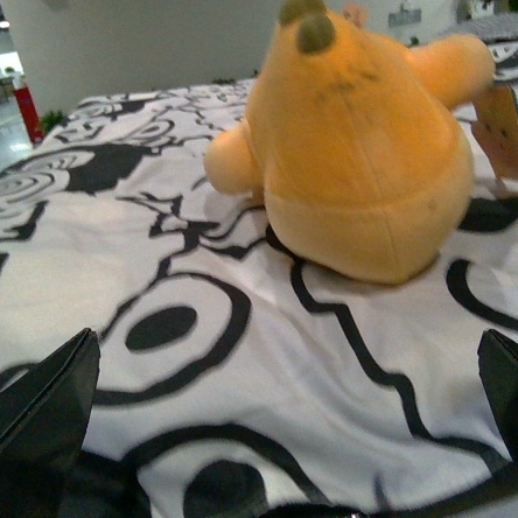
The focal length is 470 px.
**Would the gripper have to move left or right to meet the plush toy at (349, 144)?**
Going by the photo, right.

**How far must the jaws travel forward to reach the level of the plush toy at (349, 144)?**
Around 10.5 cm forward.

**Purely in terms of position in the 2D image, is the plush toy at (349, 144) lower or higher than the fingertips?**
In the 2D image, the plush toy at (349, 144) appears higher than the fingertips.

